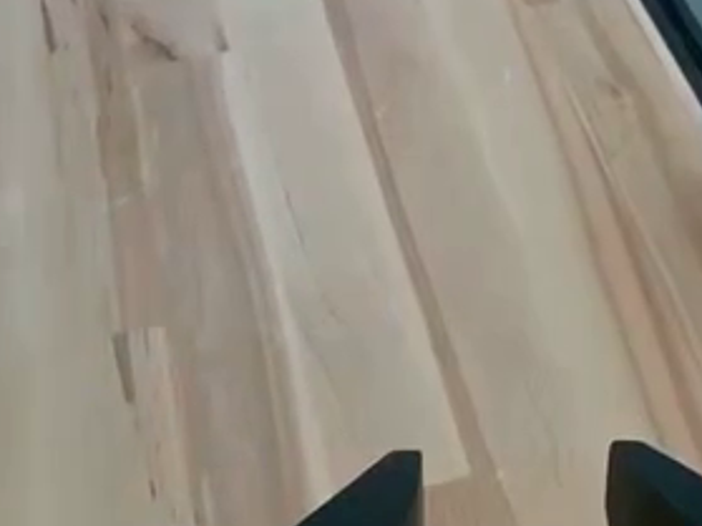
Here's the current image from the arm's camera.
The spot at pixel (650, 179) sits 32.1 centimetres from the camera.
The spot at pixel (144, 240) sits 31.8 centimetres from the camera.
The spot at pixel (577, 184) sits 32.1 centimetres from the camera.
